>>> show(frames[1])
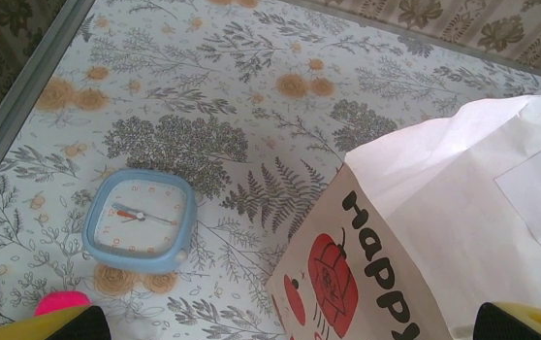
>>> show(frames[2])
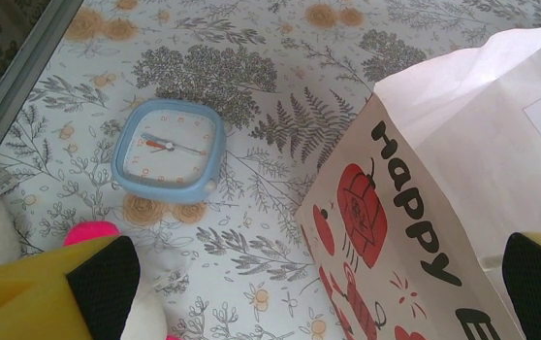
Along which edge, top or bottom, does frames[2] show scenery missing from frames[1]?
Bottom
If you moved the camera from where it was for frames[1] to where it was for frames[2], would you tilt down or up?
Down
